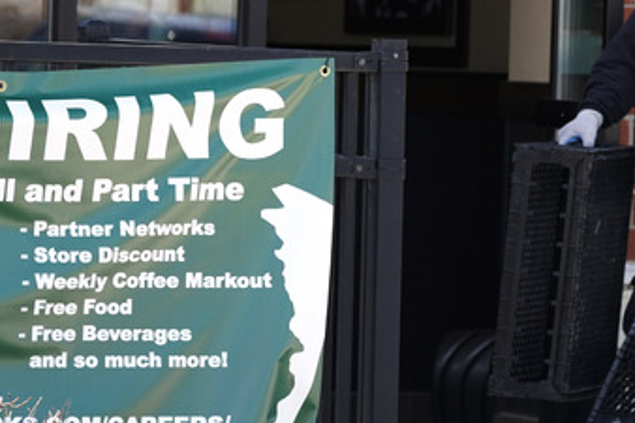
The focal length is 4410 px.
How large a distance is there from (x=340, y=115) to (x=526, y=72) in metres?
6.34

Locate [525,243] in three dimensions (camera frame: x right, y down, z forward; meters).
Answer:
(0.69, 0.11, 14.61)

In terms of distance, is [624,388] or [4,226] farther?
[624,388]

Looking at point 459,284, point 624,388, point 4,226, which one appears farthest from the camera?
point 459,284

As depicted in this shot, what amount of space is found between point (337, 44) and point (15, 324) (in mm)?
10451

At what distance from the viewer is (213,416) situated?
11.5 metres

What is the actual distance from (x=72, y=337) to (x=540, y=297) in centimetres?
375

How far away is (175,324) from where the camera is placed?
11.4m

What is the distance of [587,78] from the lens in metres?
16.5

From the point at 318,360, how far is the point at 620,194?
3.65m

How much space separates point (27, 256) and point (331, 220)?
0.86m

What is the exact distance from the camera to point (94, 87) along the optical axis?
11.3m

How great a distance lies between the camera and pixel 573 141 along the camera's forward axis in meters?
14.7

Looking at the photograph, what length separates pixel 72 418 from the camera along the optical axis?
1126 cm

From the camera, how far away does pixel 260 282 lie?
11.5 metres

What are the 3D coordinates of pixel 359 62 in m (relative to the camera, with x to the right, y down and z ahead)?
(0.11, -0.39, 11.74)

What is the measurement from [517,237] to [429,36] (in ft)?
21.4

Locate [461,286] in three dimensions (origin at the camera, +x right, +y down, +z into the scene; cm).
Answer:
(66, 34, 2018)

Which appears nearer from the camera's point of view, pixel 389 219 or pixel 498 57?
pixel 389 219

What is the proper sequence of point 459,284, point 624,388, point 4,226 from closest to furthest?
point 4,226 → point 624,388 → point 459,284

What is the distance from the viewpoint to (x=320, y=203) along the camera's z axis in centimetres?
1152

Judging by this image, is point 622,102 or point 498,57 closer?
point 622,102

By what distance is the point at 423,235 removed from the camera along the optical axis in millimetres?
20113
